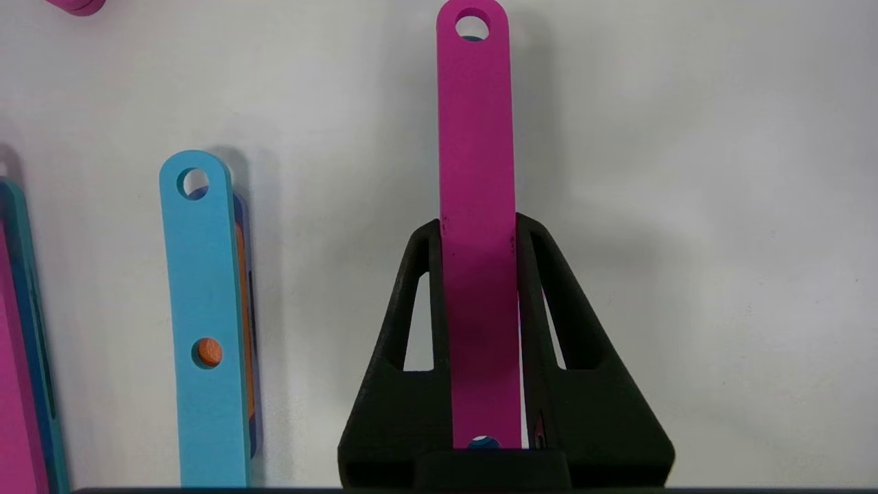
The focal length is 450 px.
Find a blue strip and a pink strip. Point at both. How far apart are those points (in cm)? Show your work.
Blue strip: at (199, 218), depth ≈ 12.9 cm
Pink strip: at (477, 160), depth ≈ 12.3 cm
Difference across the image ≈ 8.1 cm
Depth difference = 12.9 - 12.3 = 0.6 cm
Distance = sqrt(difference across the image^2 + depth difference^2) = sqrt(8.1^2 + 0.6^2) = 8.1 cm
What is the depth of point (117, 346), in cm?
14.4
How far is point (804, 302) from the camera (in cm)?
13.5
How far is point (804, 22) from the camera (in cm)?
13.5
